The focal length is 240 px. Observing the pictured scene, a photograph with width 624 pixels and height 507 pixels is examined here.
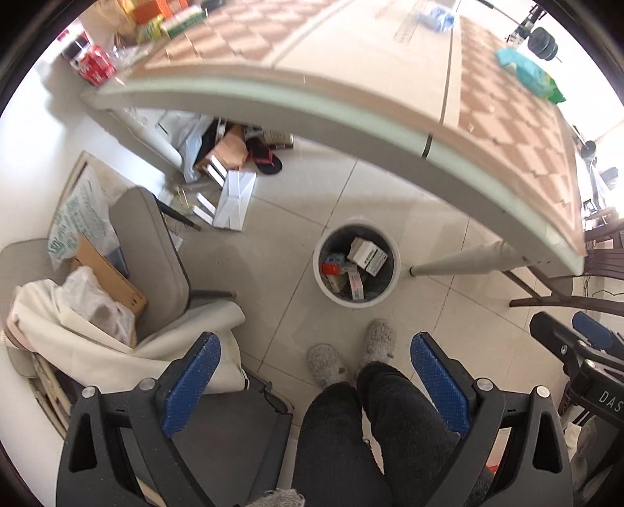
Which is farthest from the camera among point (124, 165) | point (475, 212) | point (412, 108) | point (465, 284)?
point (465, 284)

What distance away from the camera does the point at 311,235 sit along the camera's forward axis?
0.936 m

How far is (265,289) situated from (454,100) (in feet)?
2.770

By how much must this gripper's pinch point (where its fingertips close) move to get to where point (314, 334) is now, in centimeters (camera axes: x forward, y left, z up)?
(75.5, -0.3, -22.8)

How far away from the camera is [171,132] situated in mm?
733

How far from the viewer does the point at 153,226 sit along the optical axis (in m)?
0.497

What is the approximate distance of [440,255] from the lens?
92.4cm

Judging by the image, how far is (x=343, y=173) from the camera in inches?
38.28

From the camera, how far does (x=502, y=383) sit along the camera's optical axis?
84.0 centimetres

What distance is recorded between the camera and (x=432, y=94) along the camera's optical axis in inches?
8.65

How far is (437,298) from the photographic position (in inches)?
35.47

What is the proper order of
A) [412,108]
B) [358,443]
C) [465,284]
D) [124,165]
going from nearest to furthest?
[412,108] < [358,443] < [124,165] < [465,284]

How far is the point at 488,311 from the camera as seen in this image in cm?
89.1

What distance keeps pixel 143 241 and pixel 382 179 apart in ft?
3.040

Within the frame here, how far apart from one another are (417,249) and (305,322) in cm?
54.4

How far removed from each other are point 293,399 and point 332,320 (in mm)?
360

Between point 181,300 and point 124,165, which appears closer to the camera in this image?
point 181,300

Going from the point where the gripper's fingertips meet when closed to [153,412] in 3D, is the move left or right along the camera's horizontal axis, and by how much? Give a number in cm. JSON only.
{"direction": "left", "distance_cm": 5.1}

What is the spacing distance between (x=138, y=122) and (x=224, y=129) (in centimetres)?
36.0

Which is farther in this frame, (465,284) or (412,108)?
(465,284)

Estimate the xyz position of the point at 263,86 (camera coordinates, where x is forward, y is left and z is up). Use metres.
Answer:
(0.223, 0.061, 0.213)

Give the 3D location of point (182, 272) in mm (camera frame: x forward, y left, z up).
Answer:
(518, 320, -18)

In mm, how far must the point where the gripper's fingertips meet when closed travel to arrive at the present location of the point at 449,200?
255

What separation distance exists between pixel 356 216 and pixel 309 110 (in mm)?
743

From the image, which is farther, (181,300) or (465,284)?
(465,284)

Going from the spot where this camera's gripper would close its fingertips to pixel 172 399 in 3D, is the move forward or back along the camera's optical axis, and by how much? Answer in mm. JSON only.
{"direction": "back", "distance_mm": 69}

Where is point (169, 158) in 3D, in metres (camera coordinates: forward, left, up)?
(0.746, 0.565, 0.418)
